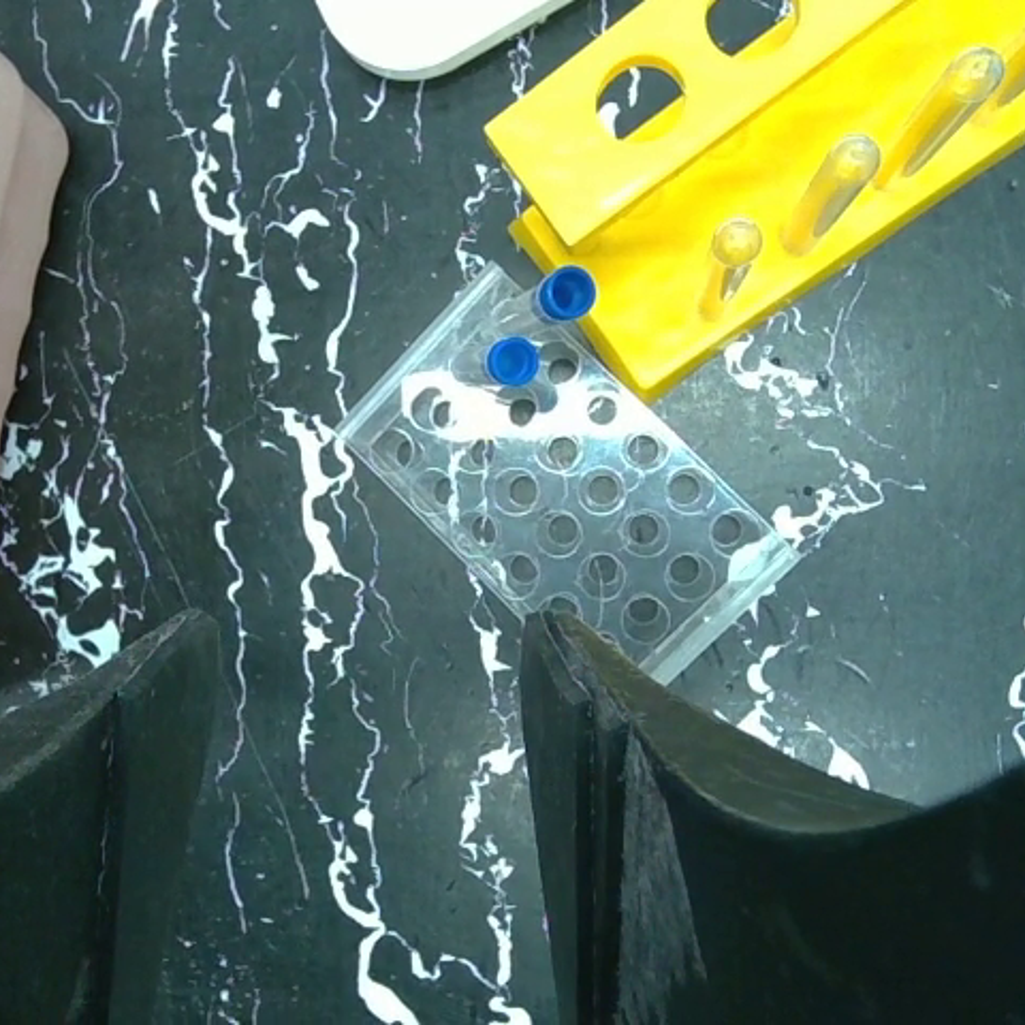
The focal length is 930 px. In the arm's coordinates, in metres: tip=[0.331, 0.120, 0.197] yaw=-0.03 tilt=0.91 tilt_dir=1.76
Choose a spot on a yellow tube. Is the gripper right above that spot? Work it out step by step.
Yellow tube: pixel (853, 161)
Where the gripper would land: (515, 572)
Error right in the picture ≈ 0.092 m
Error up in the picture ≈ 0.103 m
Picture right, in the arm's axes = (cos(yaw), sin(yaw)) = (cos(-0.03), sin(-0.03)) = (1.000, -0.030)
Picture up, in the arm's axes = (-sin(yaw), cos(yaw)) = (0.030, 1.000)
Move = error right × picture right + error up × picture up = 0.092 × (1.000, -0.030) + 0.103 × (0.030, 1.000) = (0.095, 0.100) m
New position = tip + move = (0.331, 0.120) + (0.095, 0.100) = (0.426, 0.220) m
Distance to move = √(0.095² + 0.100²) = 0.138 m
Lined up (within 0.02 m)? 0.138 ≥ 0.02, so no
